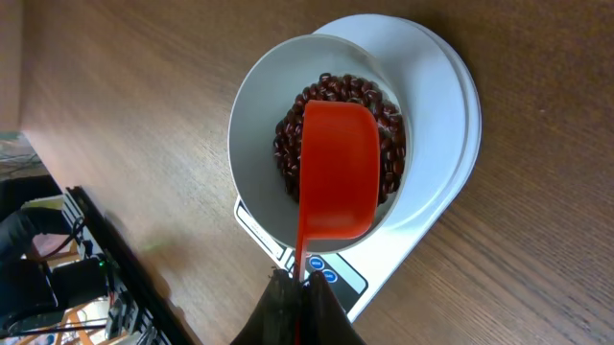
Q1. Which is further off, the spot at pixel (180,221) or the spot at pixel (593,213)?
A1. The spot at pixel (180,221)

Q2. Tell me the distance between the camera and the spot at pixel (24,262). [millimetres]
A2. 402 millimetres

Q3. Looking at this photo, what's the depth of the spot at pixel (61,297)? [millimetres]
A3. 420 millimetres

Q4. Compute the depth of the spot at pixel (328,155) in camera coordinates. [millimetres]
A4. 99 millimetres

